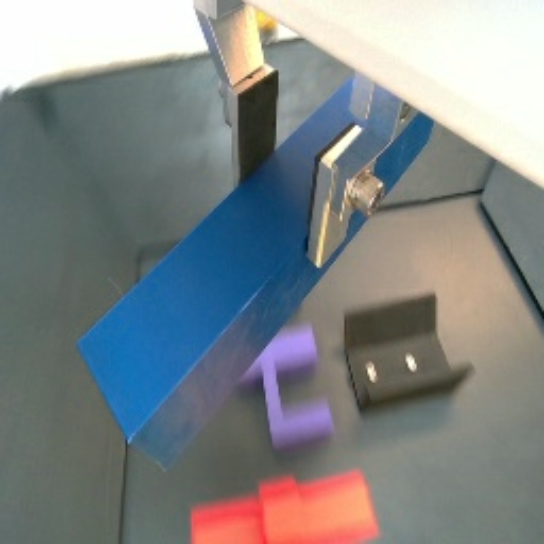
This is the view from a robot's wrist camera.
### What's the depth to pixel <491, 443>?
0.372 m, roughly.

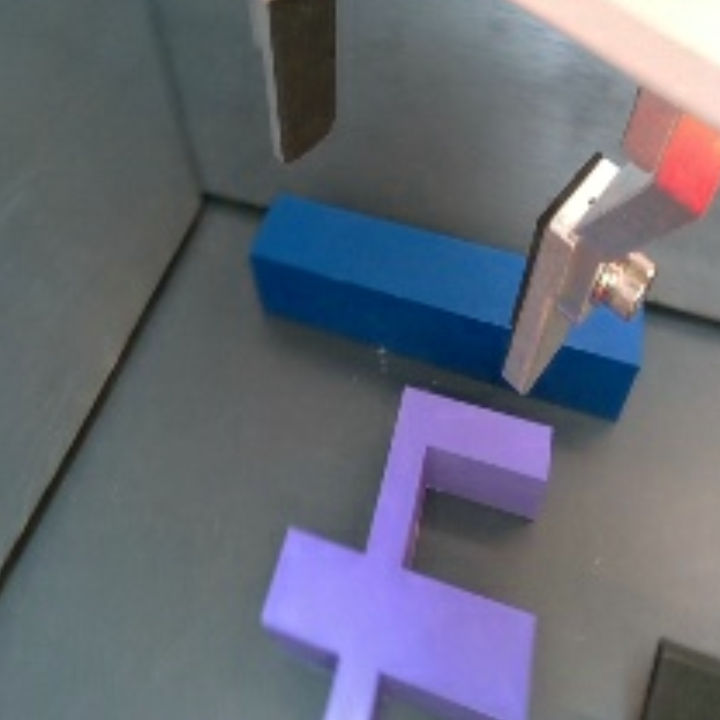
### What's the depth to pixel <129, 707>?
0.230 m, roughly.

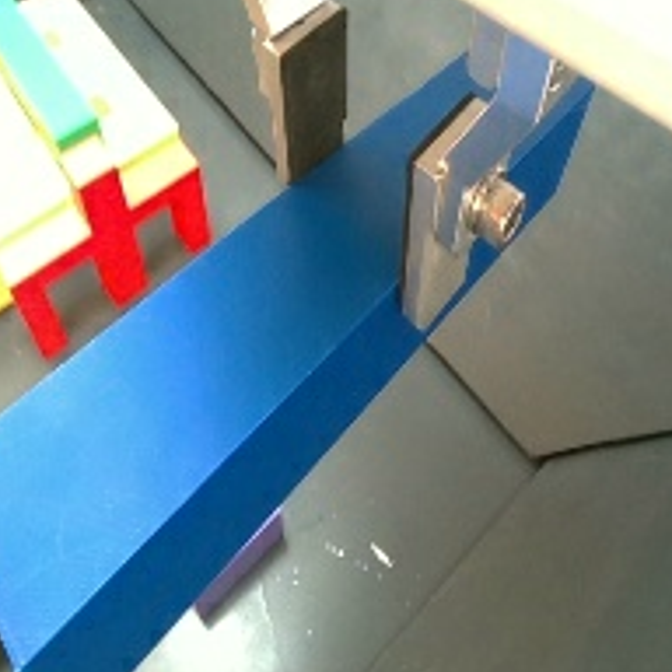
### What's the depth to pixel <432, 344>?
0.441 m, roughly.

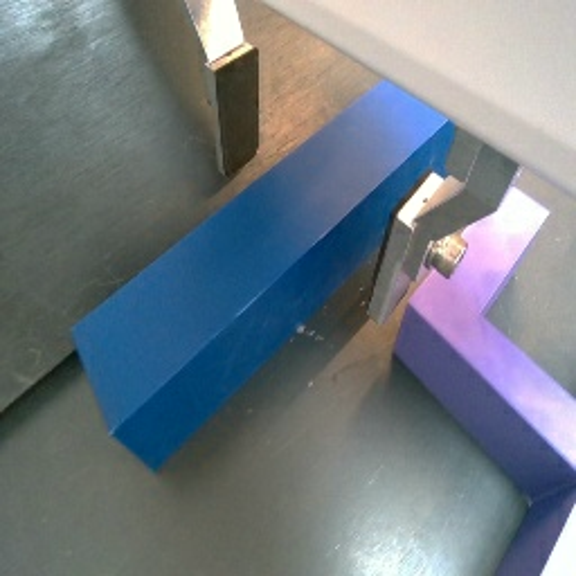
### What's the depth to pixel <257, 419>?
0.144 m, roughly.

